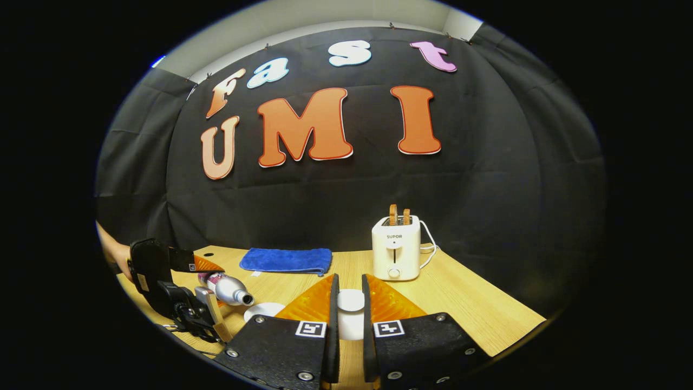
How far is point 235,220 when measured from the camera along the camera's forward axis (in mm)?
645

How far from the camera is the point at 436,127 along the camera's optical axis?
0.490 m

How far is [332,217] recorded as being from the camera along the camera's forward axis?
0.607m

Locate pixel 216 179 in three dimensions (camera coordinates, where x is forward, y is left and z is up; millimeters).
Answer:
(621, 600, 104)

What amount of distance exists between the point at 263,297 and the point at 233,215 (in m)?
0.469

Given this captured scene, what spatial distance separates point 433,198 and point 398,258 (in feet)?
0.996

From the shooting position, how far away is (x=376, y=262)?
40.7 centimetres

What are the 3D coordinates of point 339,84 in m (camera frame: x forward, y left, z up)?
(0.508, 0.029, 0.484)

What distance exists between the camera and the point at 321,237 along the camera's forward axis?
626 mm

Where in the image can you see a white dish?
(262, 311)

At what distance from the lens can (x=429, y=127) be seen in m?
0.492

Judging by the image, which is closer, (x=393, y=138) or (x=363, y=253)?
(x=393, y=138)

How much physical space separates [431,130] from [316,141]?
39.8cm

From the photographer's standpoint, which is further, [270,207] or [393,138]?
[270,207]

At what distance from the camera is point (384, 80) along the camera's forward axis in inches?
18.99

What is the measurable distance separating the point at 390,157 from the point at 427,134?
166 millimetres

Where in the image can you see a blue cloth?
(286, 260)

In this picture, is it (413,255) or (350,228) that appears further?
(350,228)

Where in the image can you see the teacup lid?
(351, 300)

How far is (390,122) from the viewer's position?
0.517 m

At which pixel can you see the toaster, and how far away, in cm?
(396,248), 36.7 cm
